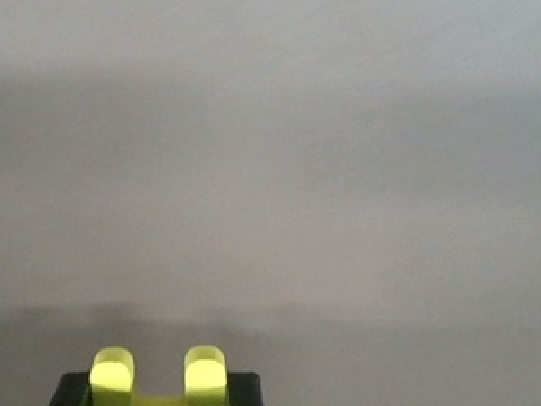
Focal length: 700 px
Between the surface at (305,64) and the surface at (457,85), how far is it? Answer in meters. Number only.
Answer:
0.044
What's the range from the camera to the surface at (532,64)? Answer in meters. Number only.
Answer:
0.201
Can you tell how far the surface at (305,64) is from the camera? Answer in meters. Number only.
Answer:
0.192
In the actual world, the surface at (293,49) is how far from the surface at (523,100)? Answer in meters. Number only.
Answer:
0.068
dist the surface at (121,296) to the surface at (532,64)? Answer in meters. Number only.
Answer:
0.134
